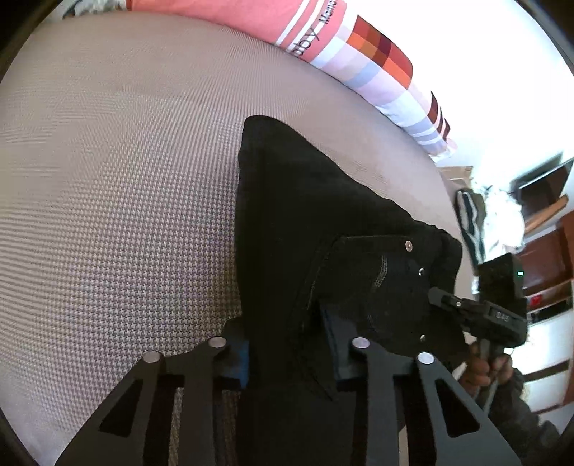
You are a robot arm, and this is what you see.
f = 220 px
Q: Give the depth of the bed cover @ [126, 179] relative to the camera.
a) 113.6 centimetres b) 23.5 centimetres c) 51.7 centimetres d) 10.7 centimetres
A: d) 10.7 centimetres
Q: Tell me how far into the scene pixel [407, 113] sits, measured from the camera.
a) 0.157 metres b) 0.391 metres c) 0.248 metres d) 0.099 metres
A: b) 0.391 metres
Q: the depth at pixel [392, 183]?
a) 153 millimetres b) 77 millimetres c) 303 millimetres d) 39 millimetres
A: c) 303 millimetres
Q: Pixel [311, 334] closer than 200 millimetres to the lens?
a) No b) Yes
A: b) Yes
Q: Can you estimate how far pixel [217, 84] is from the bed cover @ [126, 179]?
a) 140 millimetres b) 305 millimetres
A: a) 140 millimetres
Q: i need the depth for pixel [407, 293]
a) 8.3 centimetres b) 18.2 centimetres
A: b) 18.2 centimetres
